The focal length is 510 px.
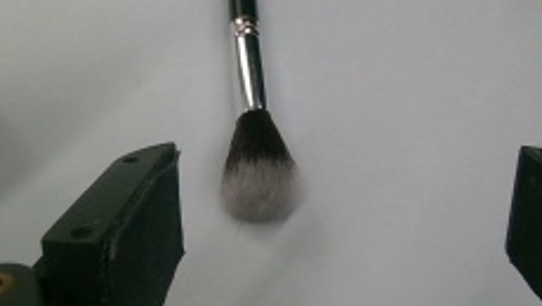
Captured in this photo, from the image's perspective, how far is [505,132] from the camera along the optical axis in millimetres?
208

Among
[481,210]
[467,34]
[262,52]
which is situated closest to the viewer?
[481,210]

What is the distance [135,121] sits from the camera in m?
0.189

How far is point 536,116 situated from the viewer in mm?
214

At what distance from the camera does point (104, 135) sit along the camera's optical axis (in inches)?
7.27

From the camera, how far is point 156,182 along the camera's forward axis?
0.090 meters

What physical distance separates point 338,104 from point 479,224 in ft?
0.232

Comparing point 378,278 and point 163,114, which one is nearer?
point 378,278

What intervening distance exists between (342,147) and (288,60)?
1.77 inches

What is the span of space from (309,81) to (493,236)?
0.304ft

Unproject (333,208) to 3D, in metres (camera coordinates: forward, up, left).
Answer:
(0.181, -0.020, -0.022)

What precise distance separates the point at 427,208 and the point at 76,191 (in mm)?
123

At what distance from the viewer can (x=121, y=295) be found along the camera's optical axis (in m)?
0.074

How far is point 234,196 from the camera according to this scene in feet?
0.547

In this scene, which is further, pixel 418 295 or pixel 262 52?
pixel 262 52

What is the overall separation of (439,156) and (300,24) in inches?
3.23

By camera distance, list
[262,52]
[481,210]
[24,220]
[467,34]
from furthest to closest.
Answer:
[467,34]
[262,52]
[481,210]
[24,220]

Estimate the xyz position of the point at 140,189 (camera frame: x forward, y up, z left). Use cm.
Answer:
(8.6, -0.6, 2.2)

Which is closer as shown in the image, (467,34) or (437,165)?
(437,165)

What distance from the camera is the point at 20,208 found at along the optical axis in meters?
0.167

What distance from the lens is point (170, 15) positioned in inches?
8.55

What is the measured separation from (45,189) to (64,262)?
0.111 metres

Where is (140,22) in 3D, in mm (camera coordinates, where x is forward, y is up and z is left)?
(213, 53, 53)
